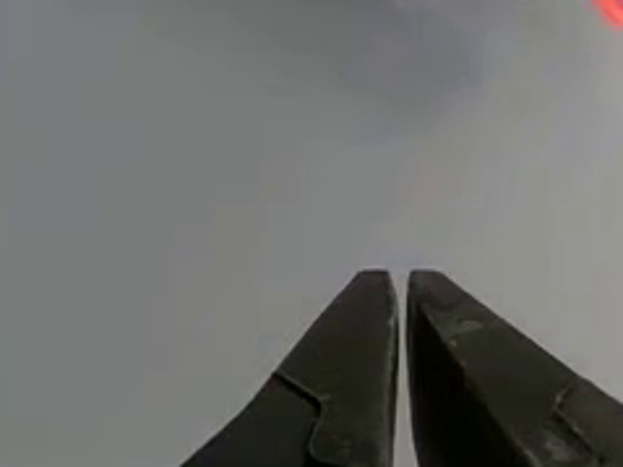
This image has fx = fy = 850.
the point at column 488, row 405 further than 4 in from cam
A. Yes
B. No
B. No
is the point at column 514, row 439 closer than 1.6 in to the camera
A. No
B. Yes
A. No
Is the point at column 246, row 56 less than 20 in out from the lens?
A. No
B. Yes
B. Yes
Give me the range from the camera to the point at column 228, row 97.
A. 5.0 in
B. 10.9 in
B. 10.9 in
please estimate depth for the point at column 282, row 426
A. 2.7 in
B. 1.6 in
A. 2.7 in
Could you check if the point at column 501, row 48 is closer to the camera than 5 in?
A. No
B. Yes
A. No
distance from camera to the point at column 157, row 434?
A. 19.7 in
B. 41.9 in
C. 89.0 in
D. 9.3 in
D. 9.3 in
